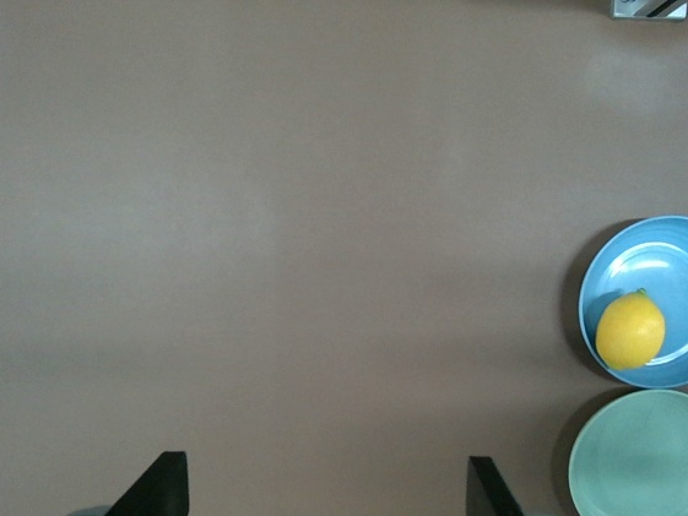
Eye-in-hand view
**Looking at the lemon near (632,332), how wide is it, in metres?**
Around 0.078 m, I'd say.

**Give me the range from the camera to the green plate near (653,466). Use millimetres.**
571 mm or so.

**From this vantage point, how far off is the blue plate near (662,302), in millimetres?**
It's roughly 553 mm from the lens.

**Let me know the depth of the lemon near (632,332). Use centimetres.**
The depth is 49.9 cm.

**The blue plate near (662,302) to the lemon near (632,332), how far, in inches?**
Looks like 3.6 in.

